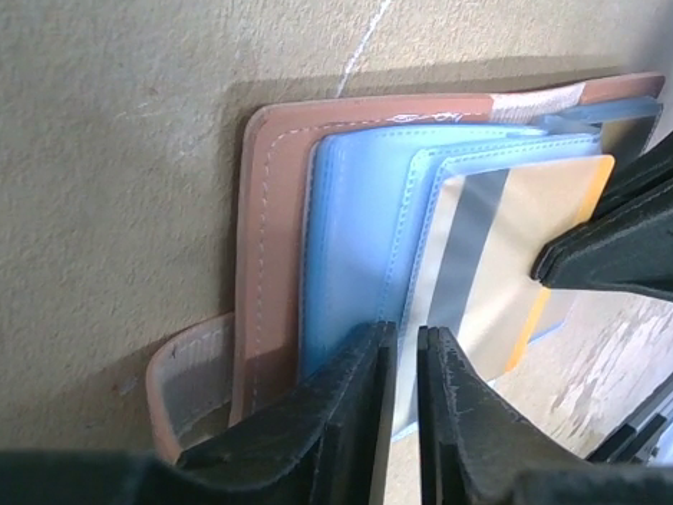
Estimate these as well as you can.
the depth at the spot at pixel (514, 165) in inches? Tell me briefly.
5.7 inches, roughly.
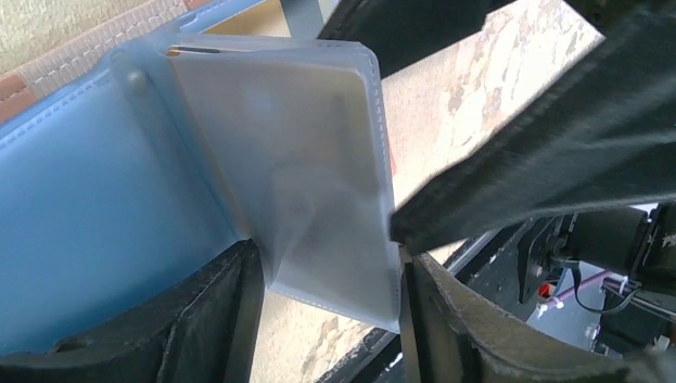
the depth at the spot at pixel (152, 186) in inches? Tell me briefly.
5.1 inches, roughly.
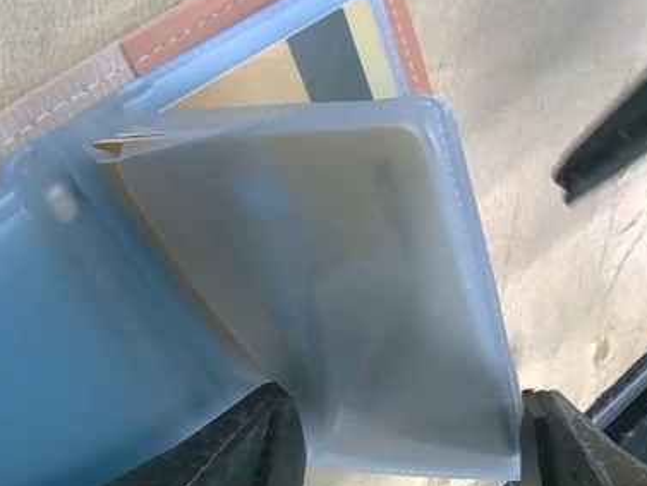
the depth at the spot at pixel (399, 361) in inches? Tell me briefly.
4.9 inches, roughly.
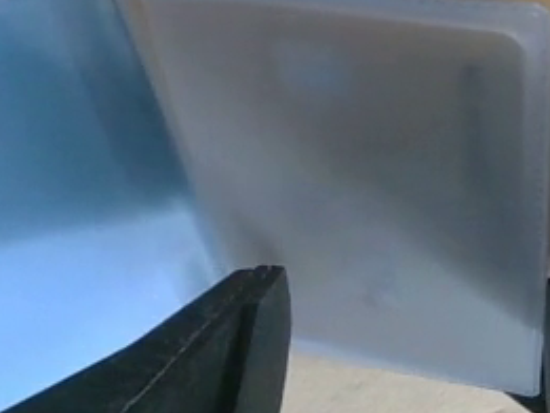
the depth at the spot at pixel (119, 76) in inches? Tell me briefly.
5.5 inches, roughly.
